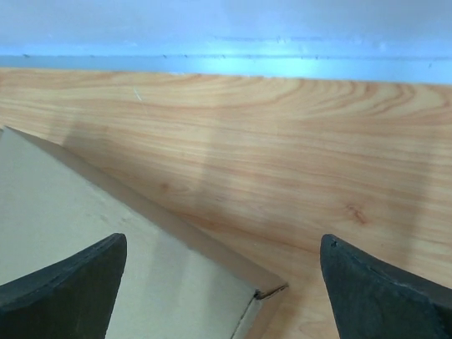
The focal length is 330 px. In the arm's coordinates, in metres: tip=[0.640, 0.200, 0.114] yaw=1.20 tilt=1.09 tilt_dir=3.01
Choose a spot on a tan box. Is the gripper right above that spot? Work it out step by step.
Tan box: at (196, 305)
Where the gripper would land: (266, 246)
Error right in the picture ≈ -0.022 m
Error up in the picture ≈ -0.033 m
Picture right, in the arm's axes = (cos(yaw), sin(yaw)) = (cos(1.20), sin(1.20)) = (0.362, 0.932)
Picture up, in the arm's axes = (-sin(yaw), cos(yaw)) = (-0.932, 0.362)
Move = error right × picture right + error up × picture up = -0.022 × (0.362, 0.932) + (-0.033) × (-0.932, 0.362) = (0.023, -0.032) m
Goal = tip + move = (0.640, 0.200) + (0.023, -0.032) = (0.663, 0.168) m
Length of the move = √(0.023² + (-0.032)²) = 0.039 m
Lined up (within 0.02 m)? 0.039 ≥ 0.02, so no
